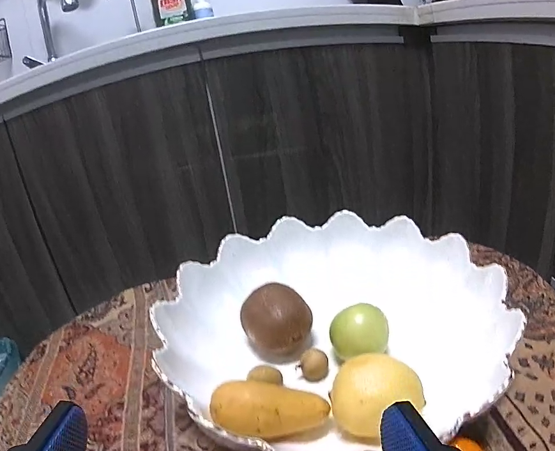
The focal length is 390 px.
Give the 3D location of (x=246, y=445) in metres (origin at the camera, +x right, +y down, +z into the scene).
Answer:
(-0.015, 0.116, 0.185)

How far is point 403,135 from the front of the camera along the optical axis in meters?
0.78

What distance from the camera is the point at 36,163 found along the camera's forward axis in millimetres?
659

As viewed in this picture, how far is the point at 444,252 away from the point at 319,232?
130 millimetres

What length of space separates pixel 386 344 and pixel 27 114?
28.28 inches

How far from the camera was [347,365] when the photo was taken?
235mm

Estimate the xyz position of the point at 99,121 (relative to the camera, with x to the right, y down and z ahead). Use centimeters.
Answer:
(-32.0, -20.5, 66.0)

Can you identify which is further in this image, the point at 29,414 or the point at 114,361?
the point at 114,361

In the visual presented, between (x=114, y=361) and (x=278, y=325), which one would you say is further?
(x=114, y=361)

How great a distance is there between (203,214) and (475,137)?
537 millimetres

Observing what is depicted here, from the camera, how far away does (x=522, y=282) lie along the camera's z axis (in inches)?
14.76

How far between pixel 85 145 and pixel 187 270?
47.2cm

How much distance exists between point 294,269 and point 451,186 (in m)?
0.50

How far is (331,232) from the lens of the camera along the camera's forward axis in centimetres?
40.7

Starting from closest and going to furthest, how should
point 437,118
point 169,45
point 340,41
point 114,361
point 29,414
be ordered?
point 29,414 < point 114,361 < point 169,45 < point 340,41 < point 437,118

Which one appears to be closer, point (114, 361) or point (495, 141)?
point (114, 361)

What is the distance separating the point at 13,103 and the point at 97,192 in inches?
10.11

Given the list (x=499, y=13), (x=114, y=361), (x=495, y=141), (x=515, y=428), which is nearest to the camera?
(x=515, y=428)

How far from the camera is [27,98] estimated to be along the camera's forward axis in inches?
24.00

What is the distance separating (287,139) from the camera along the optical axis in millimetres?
745

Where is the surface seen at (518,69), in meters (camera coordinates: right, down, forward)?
(0.357, -0.245, 0.471)

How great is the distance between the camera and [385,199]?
0.83m

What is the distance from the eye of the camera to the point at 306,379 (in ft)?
0.93
